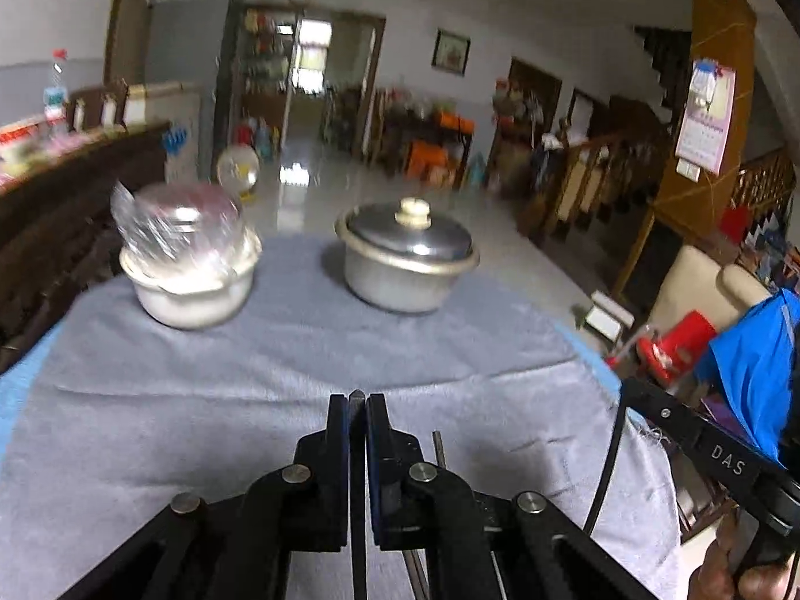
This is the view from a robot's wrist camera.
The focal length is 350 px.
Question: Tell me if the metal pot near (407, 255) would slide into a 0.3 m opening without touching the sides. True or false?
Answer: true

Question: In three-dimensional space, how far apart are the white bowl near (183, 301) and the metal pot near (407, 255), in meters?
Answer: ~0.286 m

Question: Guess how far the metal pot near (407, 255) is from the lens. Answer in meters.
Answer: 0.458 m or so.

